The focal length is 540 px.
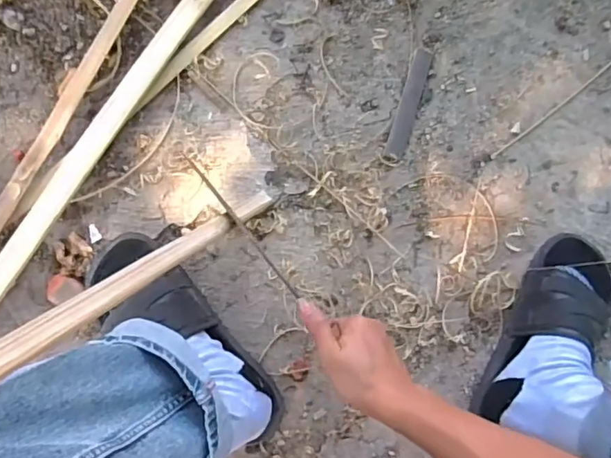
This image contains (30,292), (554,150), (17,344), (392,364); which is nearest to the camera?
(17,344)

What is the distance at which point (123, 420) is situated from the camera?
44.2 cm

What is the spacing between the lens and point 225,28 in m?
0.688

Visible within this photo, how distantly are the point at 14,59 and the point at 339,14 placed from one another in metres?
0.407

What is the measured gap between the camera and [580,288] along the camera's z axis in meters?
0.633

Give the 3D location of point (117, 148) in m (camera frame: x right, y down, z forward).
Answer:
(-0.229, -0.098, 0.662)

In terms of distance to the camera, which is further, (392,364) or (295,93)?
(295,93)

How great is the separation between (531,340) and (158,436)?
0.426 meters

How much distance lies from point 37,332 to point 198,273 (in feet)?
1.090

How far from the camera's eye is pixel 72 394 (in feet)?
1.346

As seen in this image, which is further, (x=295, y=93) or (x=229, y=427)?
(x=295, y=93)

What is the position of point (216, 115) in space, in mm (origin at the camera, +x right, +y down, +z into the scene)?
(-112, -142, 679)

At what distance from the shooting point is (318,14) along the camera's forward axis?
700mm

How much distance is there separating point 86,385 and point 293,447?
30.9cm

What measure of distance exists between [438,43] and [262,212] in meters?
0.323

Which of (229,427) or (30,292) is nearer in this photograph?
(229,427)

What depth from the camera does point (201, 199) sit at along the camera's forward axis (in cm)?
66.5

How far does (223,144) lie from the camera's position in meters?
0.676

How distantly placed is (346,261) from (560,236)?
10.75 inches

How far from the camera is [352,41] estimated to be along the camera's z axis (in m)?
0.702

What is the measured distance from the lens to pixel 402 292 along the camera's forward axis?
672mm

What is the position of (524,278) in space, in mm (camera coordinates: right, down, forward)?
(279, 63, 680)

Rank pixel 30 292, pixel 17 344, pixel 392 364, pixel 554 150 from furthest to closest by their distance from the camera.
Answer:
pixel 554 150, pixel 30 292, pixel 392 364, pixel 17 344
